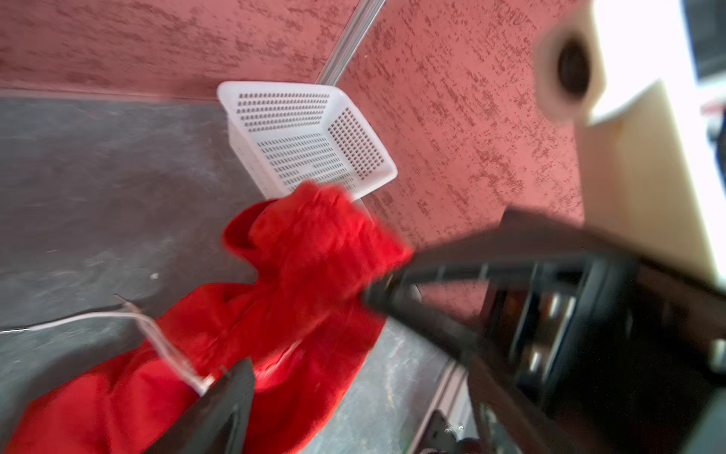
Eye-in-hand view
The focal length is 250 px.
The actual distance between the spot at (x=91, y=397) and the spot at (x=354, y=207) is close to 30.4 cm.
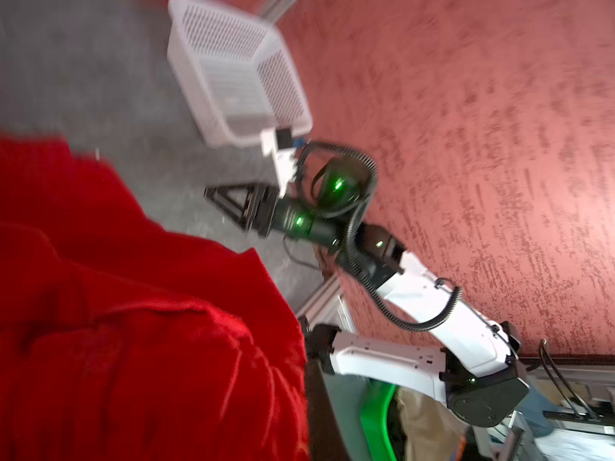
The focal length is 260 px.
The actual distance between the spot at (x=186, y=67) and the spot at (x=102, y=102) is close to 16.1 cm.
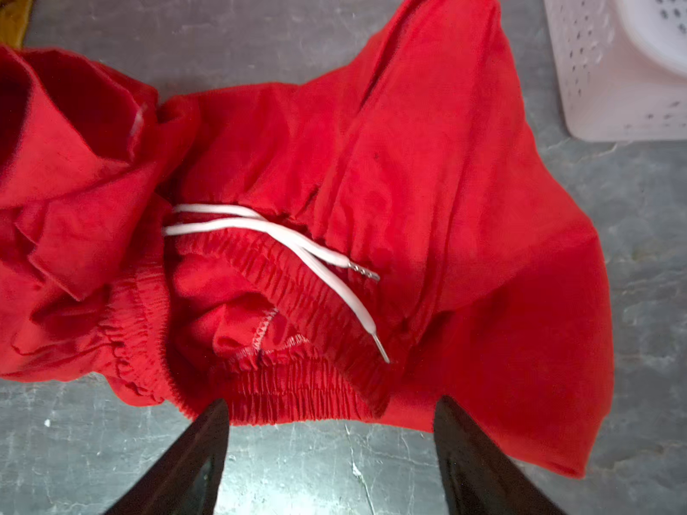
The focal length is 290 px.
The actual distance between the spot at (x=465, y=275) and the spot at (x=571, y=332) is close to 6.6 cm.
